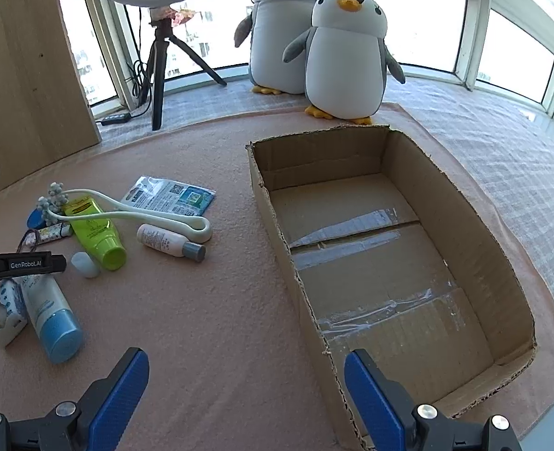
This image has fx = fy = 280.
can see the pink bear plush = False.
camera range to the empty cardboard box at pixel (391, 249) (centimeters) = 25.3
